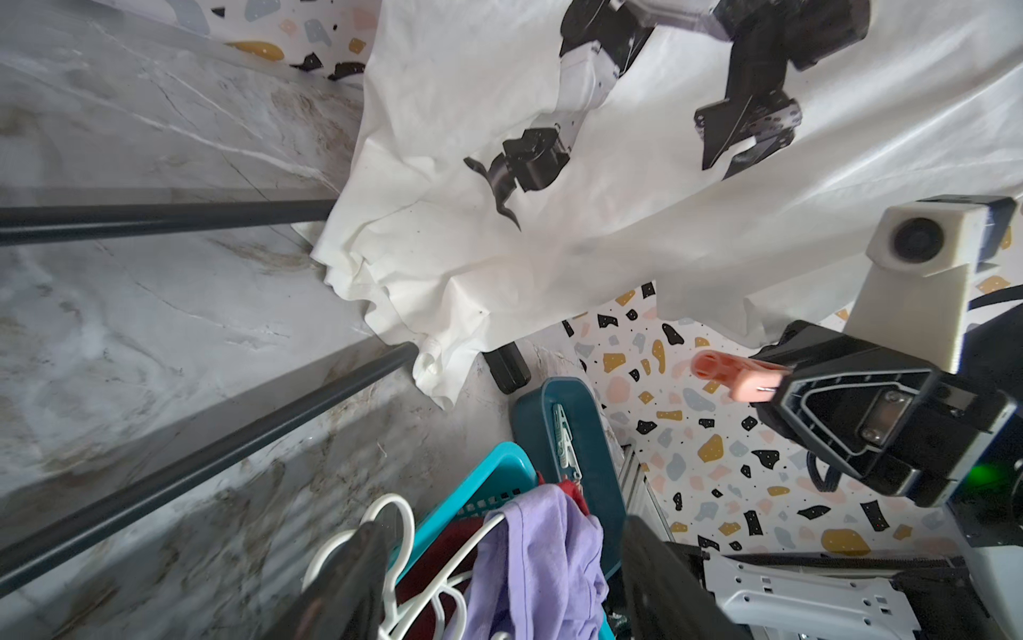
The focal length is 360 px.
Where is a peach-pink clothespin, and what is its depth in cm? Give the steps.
Location: (747, 376)
Endpoints: (690, 367), (777, 387)
Size in the image = sqrt((777 - 690)^2 + (387 - 367)^2) = 89 px
Real size ≈ 4.0 cm
Depth = focal length * real size / size in the image = 360 * 4.0 / 89 = 16.2 cm
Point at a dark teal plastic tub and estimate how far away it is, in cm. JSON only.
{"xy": [566, 392], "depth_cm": 58.0}
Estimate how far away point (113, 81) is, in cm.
27.9
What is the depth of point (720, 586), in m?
0.433
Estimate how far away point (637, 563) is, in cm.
8.4
